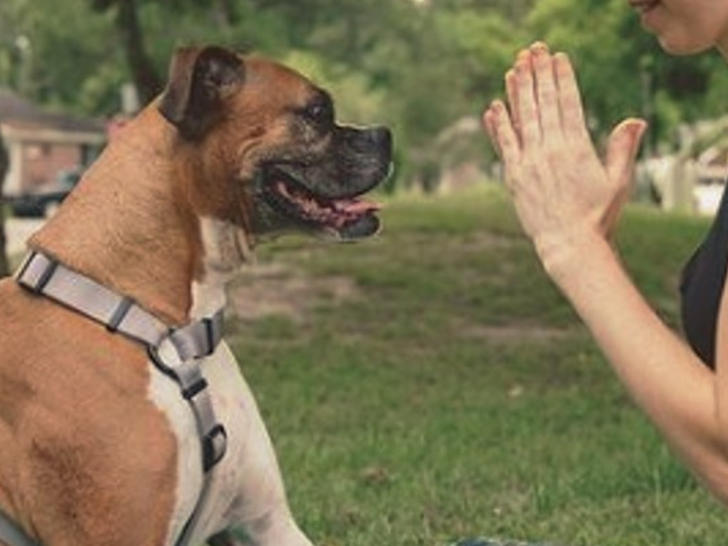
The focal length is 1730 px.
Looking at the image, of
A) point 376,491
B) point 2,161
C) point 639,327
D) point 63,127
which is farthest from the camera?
point 63,127

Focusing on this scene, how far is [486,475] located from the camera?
7.56 meters

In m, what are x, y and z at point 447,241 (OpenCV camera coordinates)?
(0.95, -0.36, 19.63)

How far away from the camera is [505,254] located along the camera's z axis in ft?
60.6

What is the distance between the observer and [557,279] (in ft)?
7.96

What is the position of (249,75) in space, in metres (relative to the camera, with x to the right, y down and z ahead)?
(-0.23, -0.40, 3.52)

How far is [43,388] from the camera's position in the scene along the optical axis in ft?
10.5

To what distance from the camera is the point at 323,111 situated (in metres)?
3.56

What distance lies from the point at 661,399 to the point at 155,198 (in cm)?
139

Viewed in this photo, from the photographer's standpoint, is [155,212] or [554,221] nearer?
[554,221]

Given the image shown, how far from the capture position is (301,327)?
538 inches

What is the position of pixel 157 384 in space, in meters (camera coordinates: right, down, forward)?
(-0.38, 0.21, 3.22)

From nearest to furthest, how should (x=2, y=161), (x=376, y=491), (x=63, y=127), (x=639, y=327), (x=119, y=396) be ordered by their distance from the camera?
(x=639, y=327)
(x=119, y=396)
(x=376, y=491)
(x=2, y=161)
(x=63, y=127)

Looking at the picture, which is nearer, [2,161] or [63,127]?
[2,161]

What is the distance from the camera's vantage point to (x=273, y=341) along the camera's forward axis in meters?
12.8

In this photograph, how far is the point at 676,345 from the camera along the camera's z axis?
2322 millimetres

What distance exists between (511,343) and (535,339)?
0.32m

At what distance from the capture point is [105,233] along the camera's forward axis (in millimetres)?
3360

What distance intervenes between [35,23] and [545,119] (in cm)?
5878

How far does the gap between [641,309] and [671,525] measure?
14.0 ft

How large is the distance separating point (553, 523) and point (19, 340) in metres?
3.67

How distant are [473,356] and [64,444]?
9.02 metres
